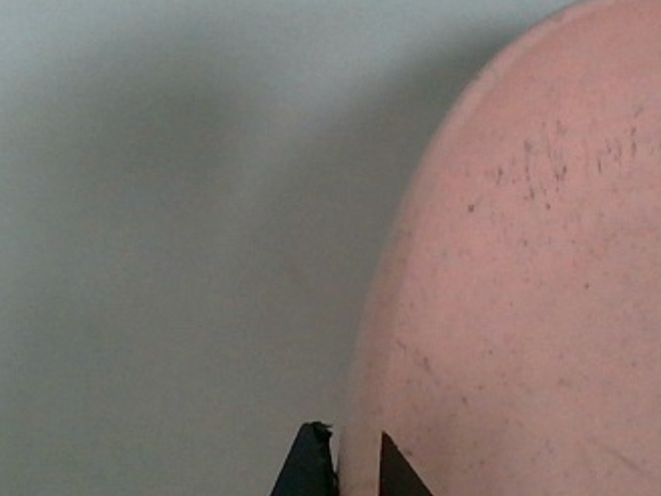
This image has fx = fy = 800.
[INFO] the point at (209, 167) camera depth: 7.0 in
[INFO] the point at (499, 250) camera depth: 5.7 in
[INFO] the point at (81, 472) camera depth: 5.8 in
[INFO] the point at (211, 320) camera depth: 6.5 in
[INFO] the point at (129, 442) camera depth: 6.0 in
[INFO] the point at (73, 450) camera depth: 5.8 in
